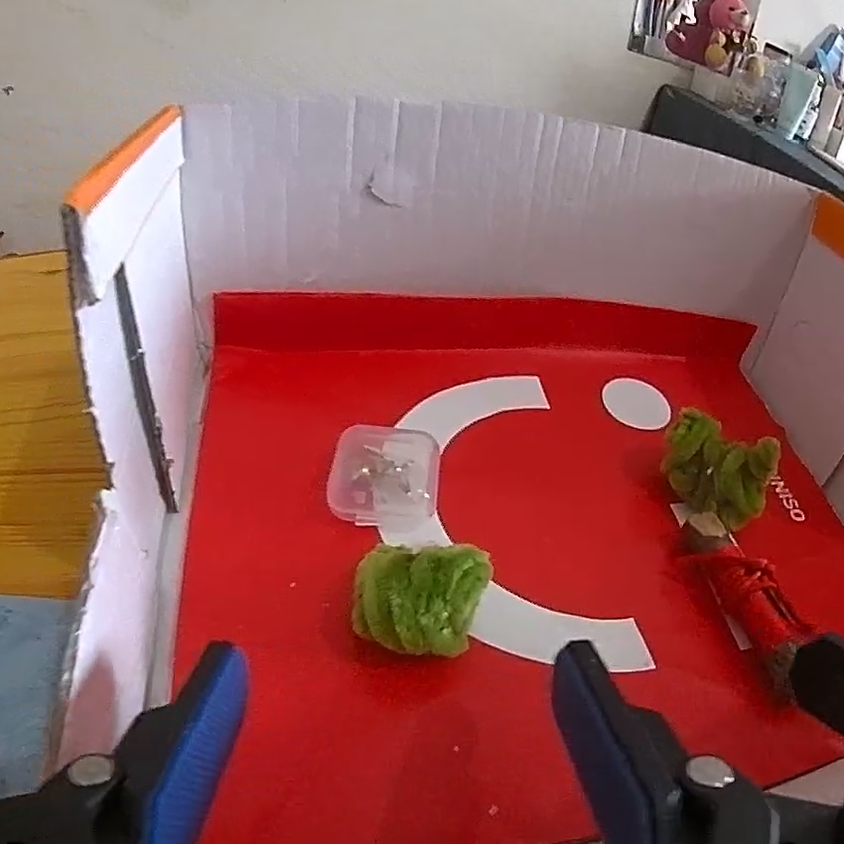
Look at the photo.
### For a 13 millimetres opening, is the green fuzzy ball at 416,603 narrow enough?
No.

